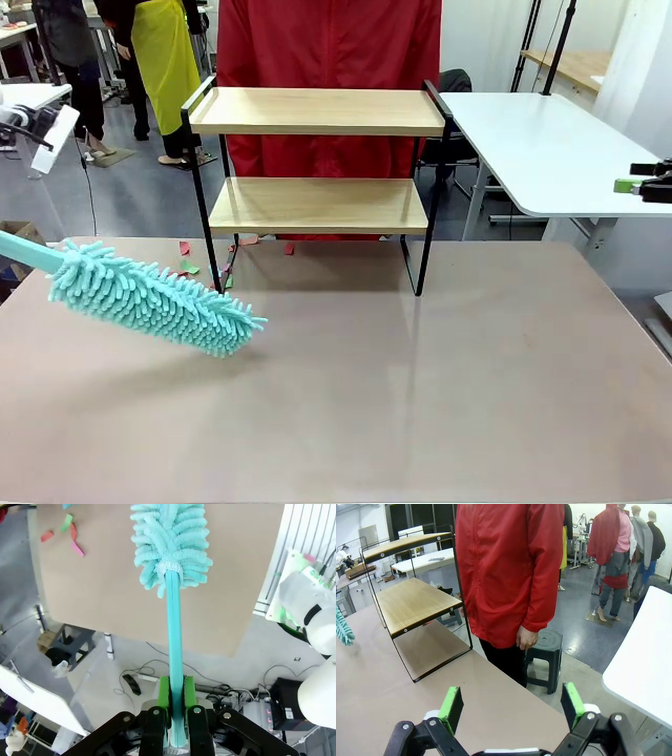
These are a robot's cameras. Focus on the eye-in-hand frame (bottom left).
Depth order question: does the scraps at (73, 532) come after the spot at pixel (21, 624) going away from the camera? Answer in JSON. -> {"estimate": false}
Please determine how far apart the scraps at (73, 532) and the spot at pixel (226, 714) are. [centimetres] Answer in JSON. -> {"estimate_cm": 48.2}
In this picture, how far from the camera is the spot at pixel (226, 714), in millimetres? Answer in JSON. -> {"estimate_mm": 98}
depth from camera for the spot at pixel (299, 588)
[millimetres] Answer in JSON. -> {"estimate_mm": 411}
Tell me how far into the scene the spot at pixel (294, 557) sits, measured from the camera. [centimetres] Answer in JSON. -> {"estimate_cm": 43.0}
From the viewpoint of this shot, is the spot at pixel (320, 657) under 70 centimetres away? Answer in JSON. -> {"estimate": false}
